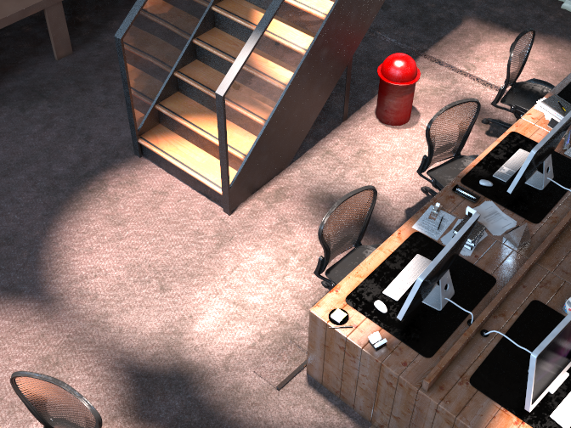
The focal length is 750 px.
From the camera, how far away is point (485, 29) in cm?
862

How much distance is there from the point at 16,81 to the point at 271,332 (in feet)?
13.3

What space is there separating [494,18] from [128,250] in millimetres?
5267

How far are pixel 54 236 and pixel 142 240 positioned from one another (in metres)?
0.72

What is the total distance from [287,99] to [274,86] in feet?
0.92

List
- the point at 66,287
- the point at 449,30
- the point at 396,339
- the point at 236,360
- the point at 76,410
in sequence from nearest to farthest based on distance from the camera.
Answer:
the point at 76,410 < the point at 396,339 < the point at 236,360 < the point at 66,287 < the point at 449,30

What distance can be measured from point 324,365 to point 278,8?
2.61m

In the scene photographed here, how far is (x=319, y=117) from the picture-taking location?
744cm

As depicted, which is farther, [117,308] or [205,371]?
[117,308]

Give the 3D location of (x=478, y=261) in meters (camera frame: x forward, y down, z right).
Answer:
(5.20, 0.33, 1.35)

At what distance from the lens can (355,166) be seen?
6948 millimetres

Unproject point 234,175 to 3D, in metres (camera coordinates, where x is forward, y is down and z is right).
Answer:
(6.32, -0.32, -0.42)

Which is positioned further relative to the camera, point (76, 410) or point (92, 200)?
point (92, 200)

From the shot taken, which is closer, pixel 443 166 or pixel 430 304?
pixel 430 304

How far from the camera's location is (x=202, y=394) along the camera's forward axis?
17.5 feet

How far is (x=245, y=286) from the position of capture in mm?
5981

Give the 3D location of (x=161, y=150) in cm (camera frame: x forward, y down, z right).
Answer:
(676, -57, -110)

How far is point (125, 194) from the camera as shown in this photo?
6673 mm

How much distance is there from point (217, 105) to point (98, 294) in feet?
5.64

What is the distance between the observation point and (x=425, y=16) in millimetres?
8791

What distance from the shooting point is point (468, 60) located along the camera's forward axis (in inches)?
322

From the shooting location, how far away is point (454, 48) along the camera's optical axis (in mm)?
8335

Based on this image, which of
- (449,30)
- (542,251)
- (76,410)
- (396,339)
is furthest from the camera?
(449,30)
